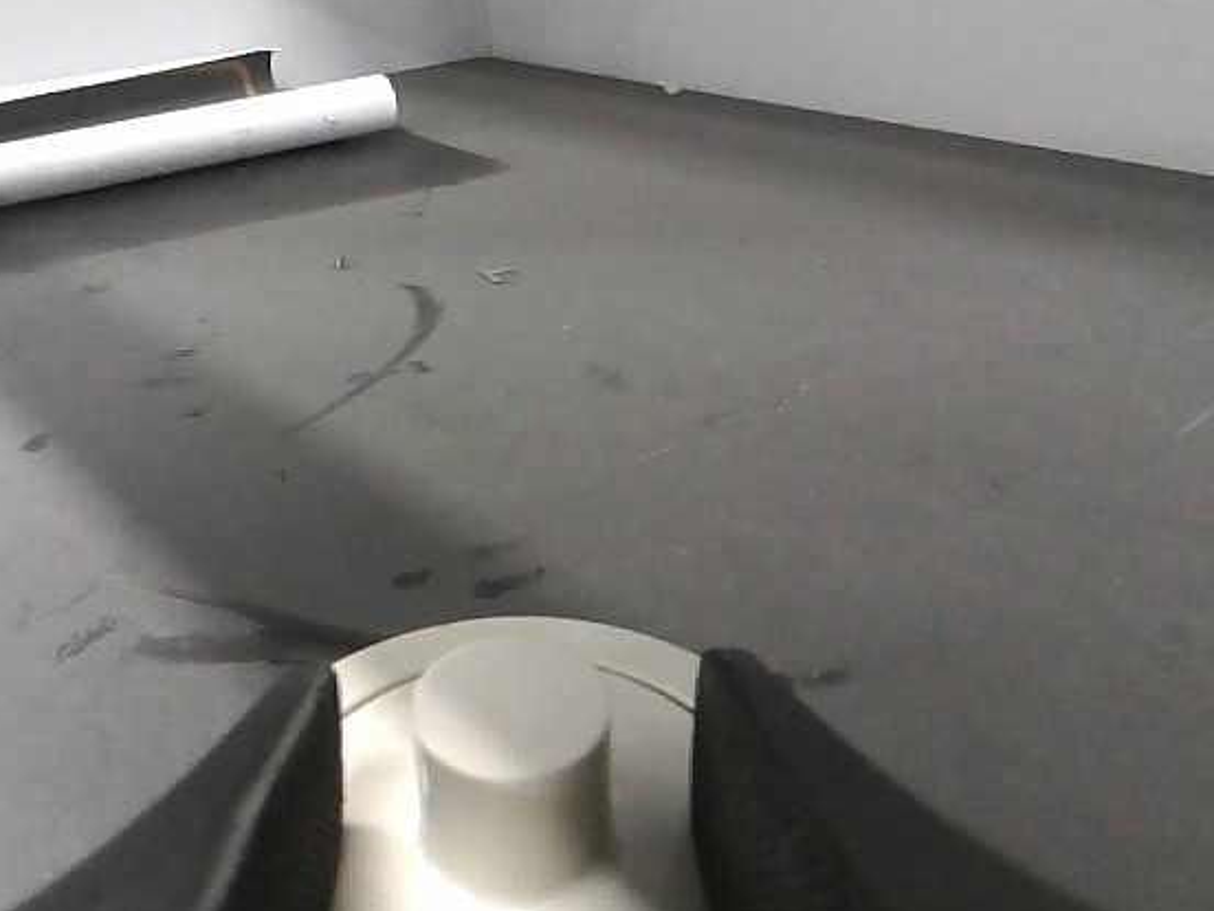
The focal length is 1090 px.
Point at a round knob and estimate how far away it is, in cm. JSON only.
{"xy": [506, 709], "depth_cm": 11.8}
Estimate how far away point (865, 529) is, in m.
0.33
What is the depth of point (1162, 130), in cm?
63.0
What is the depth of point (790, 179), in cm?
65.4
